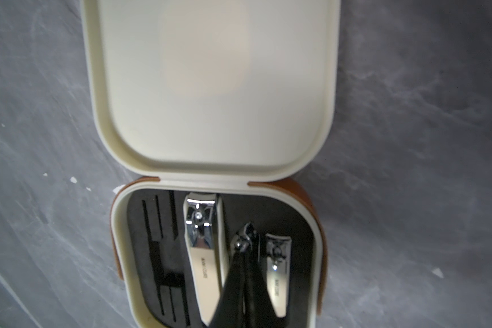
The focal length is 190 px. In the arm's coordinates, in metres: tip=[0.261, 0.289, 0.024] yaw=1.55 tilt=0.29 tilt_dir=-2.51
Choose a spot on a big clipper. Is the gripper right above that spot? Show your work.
Big clipper: pixel (200, 252)
Going straight down, the gripper lands at: (240, 242)
Gap right in the picture ≈ -0.014 m
Gap up in the picture ≈ 0.011 m, ignoring height (the point only appears below the landing spot because of the viewpoint)
Picture right, in the arm's axes = (cos(yaw), sin(yaw)) = (cos(1.55), sin(1.55)) = (0.021, 1.000)
Picture up, in the arm's axes = (-sin(yaw), cos(yaw)) = (-1.000, 0.021)
Move = gap right * picture right + gap up * picture up = -0.014 * (0.021, 1.000) + 0.011 * (-1.000, 0.021) = (-0.011, -0.014) m
Target = tip + move = (0.261, 0.289) + (-0.011, -0.014) = (0.250, 0.275) m
Distance to move = sqrt((-0.011)^2 + (-0.014)^2) = 0.018 m
Lined up (within 0.02 m)? 0.018 < 0.02, so yes
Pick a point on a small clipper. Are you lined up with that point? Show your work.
Small clipper: pixel (276, 270)
Going straight down, the gripper lands at: (240, 242)
Gap right in the picture ≈ 0.020 m
Gap up in the picture ≈ 0.003 m
Picture right, in the arm's axes = (cos(yaw), sin(yaw)) = (cos(1.55), sin(1.55)) = (0.021, 1.000)
Picture up, in the arm's axes = (-sin(yaw), cos(yaw)) = (-1.000, 0.021)
Move = gap right * picture right + gap up * picture up = 0.020 * (0.021, 1.000) + 0.003 * (-1.000, 0.021) = (-0.003, 0.020) m
Target = tip + move = (0.261, 0.289) + (-0.003, 0.020) = (0.258, 0.309) m
Distance to move = sqrt((-0.003)^2 + 0.020^2) = 0.02022 m
Lined up (within 0.02 m)? 0.02022 >= 0.02, so no
